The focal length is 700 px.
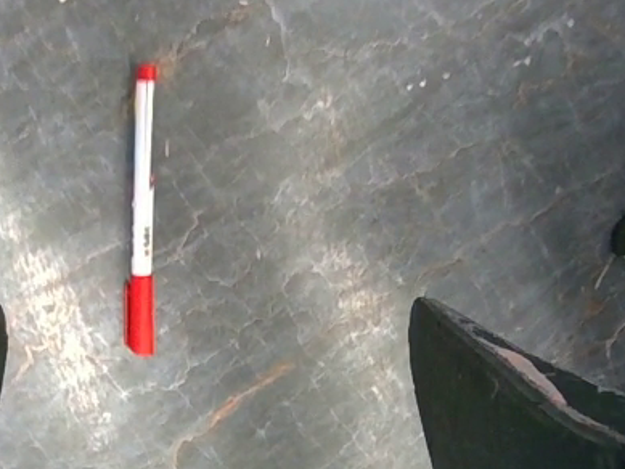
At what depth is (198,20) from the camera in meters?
0.323

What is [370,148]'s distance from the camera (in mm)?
366

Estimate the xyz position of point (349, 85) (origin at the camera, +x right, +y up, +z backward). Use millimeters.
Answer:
(17, 75, -355)

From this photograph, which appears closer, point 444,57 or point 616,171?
point 444,57

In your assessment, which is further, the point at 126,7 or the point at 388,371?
the point at 388,371

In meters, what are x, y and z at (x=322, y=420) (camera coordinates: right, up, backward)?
(0.004, -0.103, -0.390)

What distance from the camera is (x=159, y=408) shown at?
1.170ft

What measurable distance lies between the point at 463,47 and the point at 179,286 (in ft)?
0.627

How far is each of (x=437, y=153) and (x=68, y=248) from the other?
197 mm

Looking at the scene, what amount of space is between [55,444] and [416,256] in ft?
0.704

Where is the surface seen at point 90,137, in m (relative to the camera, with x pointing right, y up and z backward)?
(-0.105, 0.046, -0.317)

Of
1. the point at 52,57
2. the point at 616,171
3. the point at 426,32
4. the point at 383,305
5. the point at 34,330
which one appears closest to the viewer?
the point at 52,57

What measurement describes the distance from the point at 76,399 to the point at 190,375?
5.9 cm

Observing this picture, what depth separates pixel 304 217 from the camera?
36.2 centimetres

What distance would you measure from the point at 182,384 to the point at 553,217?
22.6 cm

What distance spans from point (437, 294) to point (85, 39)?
23.0 cm

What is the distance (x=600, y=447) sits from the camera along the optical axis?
8.0 centimetres

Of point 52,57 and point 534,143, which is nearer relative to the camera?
point 52,57

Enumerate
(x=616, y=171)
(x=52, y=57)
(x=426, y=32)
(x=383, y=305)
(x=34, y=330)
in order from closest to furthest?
1. (x=52, y=57)
2. (x=34, y=330)
3. (x=426, y=32)
4. (x=383, y=305)
5. (x=616, y=171)

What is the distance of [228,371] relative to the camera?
0.365 metres

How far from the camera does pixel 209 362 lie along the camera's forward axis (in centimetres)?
36.1

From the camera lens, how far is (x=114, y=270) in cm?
33.4

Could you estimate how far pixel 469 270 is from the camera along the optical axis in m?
0.401
